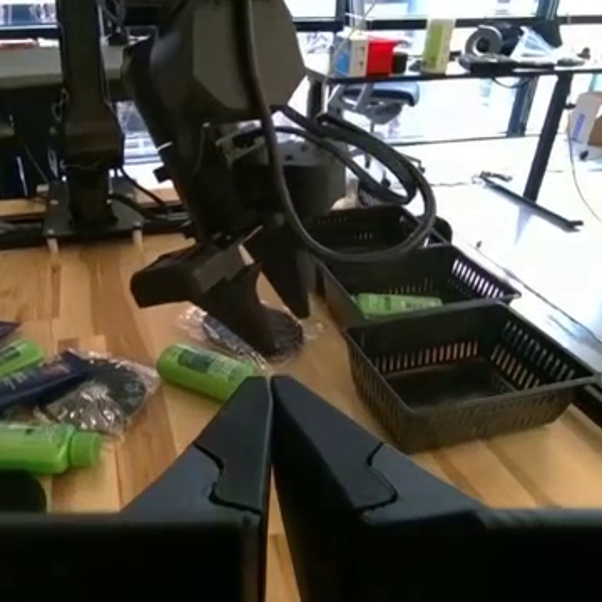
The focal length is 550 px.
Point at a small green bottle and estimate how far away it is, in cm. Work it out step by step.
Pixel: (201, 370)
Opposite edges: (198, 391), (210, 352)
Size in the image = √((210 − 198)² + (391 − 352)²) = 41 px
Physical size ≈ 3.4 cm
Distance from the camera = focal length × physical size / size in the image = 550 × 3.4 / 41 = 45.6 cm
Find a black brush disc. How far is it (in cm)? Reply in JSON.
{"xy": [0, 492], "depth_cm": 35.2}
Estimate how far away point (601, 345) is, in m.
1.918
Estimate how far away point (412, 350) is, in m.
0.466
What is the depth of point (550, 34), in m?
2.806
